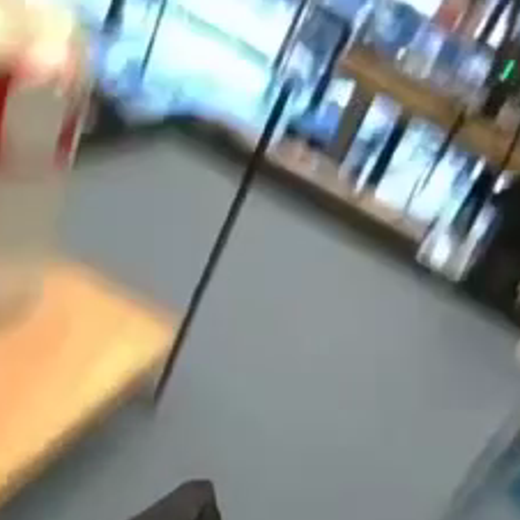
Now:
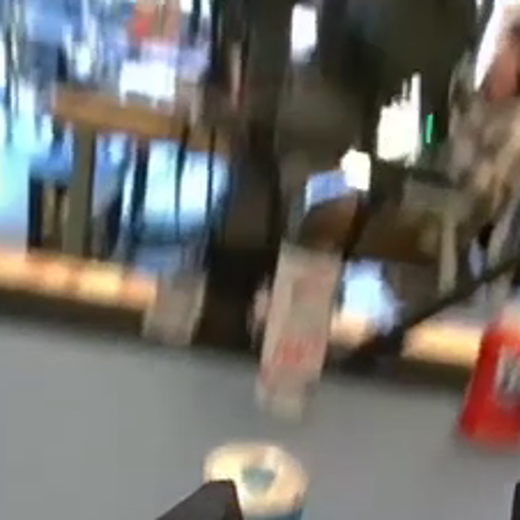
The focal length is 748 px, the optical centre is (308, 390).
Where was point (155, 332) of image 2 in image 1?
[427, 260]
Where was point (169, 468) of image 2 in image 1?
[426, 379]
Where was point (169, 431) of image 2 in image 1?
[428, 348]
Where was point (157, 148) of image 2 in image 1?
[421, 132]
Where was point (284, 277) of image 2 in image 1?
out of view
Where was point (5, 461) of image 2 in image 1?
[280, 309]
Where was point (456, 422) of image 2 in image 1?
out of view
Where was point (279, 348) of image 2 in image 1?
out of view
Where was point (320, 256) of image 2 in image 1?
out of view
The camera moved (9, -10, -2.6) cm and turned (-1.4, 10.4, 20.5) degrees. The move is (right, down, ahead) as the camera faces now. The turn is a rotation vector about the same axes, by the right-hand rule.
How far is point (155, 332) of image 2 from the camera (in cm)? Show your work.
In image 1: (427, 260)
Lens distortion: small
With the camera's turn undone = (427, 260) rotated by (1.4, -10.4, -20.5) degrees = (237, 233)
Shift in y = 233 - 332 = -99 px
Pixels from centre = 233 - 390 = -157 px
Depth = (focal length * move down - pixels from centre * move ahead) / shift = (748 * (-10) - (-157) * (-2.6)) / (-99) = (-7480 - 408.2) / (-99) = -7888.2 / (-99) = 79.7 cm
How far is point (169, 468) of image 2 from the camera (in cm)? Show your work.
In image 1: (426, 379)
Lens distortion: small
With the camera's turn undone = (426, 379) rotated by (1.4, -10.4, -20.5) degrees = (278, 345)
Shift in y = 345 - 468 = -123 px
Pixels from centre = 345 - 390 = -45 px
Depth = (focal length * move down - pixels from centre * move ahead) / shift = (748 * (-10) - (-45) * (-2.6)) / (-123) = (-7480 - 117) / (-123) = -7597 / (-123) = 61.8 cm
